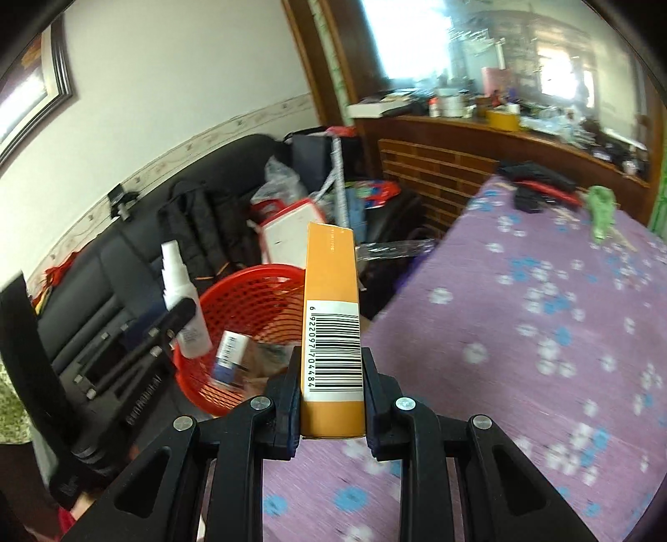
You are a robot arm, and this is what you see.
**Tell me how far into the scene pixel [169, 273] sits, measured from the camera. Use a full sentence.**
Looking through the camera, pixel [169, 273] is about 17.7 centimeters away.

**Range to pixel [350, 454]? Use a full sentence.**
From where the picture was taken, pixel [350, 454] is about 18.8 centimeters away.

**Between pixel [429, 232] and pixel [300, 113], which is at greater depth? Use a full sentence.**
Given pixel [429, 232] and pixel [300, 113], the farther one from the lens is pixel [300, 113].

**Measured from the camera, is pixel [357, 498] farther than pixel [151, 107]? Yes or no?**
No

**Find the depth of pixel [383, 241]. Use a full sentence.**
The distance between the lens and pixel [383, 241] is 89.4 centimeters.

